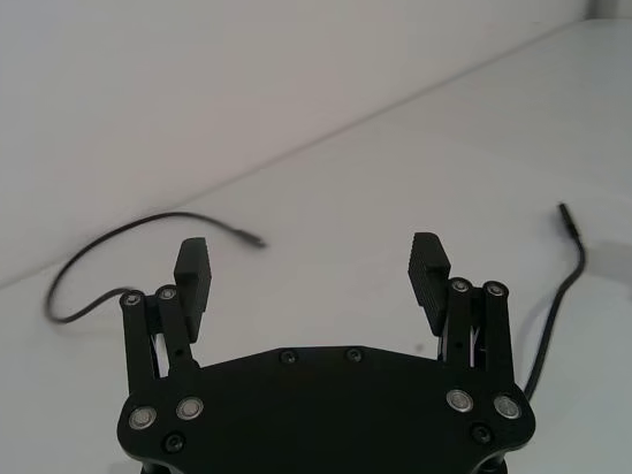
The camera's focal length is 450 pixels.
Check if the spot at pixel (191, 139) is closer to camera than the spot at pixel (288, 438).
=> No.
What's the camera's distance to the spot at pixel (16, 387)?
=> 33.7 cm.
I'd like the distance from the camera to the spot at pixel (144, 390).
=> 10.8 cm.
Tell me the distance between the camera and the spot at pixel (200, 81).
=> 45.2 cm.
